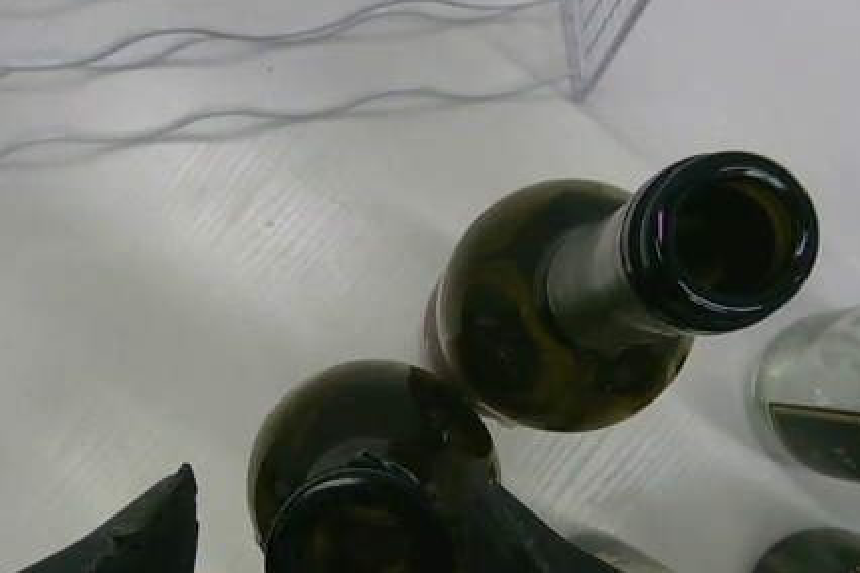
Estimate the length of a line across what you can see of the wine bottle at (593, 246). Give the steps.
Real size ~ 6.4 cm
Endpoints: (545, 181), (682, 367)
Size in the image = sqrt((682 - 545)**2 + (367 - 181)**2) = 231 px
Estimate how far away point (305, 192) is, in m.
0.415
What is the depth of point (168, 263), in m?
0.417
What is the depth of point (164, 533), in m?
0.122
